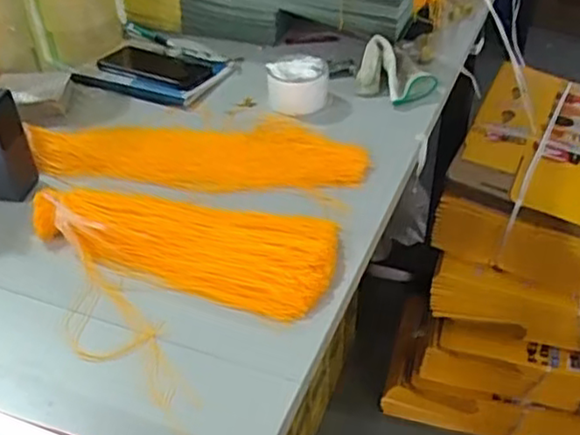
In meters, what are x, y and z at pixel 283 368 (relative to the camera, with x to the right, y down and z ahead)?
(-0.006, 0.136, 0.608)

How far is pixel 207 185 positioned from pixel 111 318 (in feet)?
0.74

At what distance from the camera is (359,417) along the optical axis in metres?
1.39

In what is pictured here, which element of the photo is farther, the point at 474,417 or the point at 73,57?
the point at 474,417

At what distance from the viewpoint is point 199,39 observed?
1.11m

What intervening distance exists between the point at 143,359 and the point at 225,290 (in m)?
0.10

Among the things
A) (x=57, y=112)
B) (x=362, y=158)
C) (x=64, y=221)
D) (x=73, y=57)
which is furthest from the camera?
(x=73, y=57)

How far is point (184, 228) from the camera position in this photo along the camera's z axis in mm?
712

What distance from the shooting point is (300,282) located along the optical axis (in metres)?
0.66

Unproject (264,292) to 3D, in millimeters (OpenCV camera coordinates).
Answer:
(-25, 73, 656)

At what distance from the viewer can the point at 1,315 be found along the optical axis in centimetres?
65.8

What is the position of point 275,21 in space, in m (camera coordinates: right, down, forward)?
(-0.023, -0.305, 1.073)

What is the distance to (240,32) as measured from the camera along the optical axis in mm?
1106

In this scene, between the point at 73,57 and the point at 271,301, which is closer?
the point at 271,301

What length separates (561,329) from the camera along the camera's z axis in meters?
1.20

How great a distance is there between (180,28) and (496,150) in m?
0.60

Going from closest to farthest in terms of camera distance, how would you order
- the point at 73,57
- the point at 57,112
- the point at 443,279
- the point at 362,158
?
the point at 362,158 → the point at 57,112 → the point at 73,57 → the point at 443,279

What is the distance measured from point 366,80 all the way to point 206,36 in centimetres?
30.5

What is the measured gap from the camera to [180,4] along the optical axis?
110.4cm

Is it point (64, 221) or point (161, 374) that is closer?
point (161, 374)

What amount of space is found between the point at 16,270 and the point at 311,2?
1.936 ft

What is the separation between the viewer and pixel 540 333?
121.9cm

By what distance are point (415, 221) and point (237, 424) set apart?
3.438 ft
